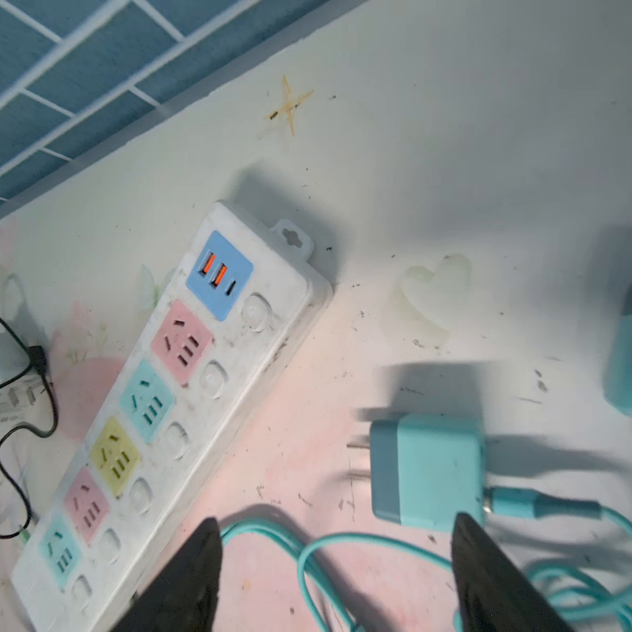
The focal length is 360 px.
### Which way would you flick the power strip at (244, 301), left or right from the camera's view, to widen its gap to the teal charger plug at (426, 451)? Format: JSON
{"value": "left"}

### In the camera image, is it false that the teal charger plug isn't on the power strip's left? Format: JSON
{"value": "no"}

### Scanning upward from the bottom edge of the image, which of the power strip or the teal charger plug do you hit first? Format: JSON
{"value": "the teal charger plug"}

